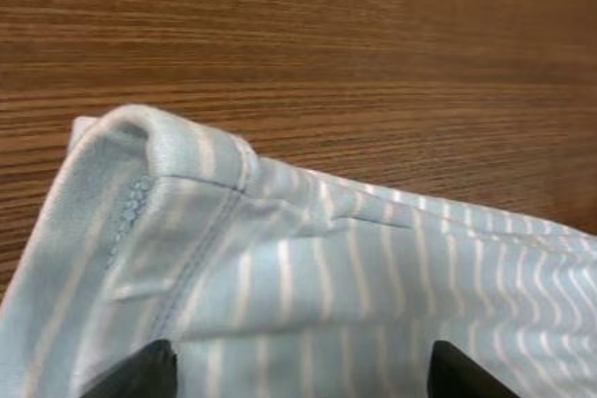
[request] Please report the distance between the lens and the garment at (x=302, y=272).
[reply] ~0.118 m
[request] Estimate the vertical offset, in the end effector's frame, from the end-effector axis to the garment.
[reply] up 0.004 m
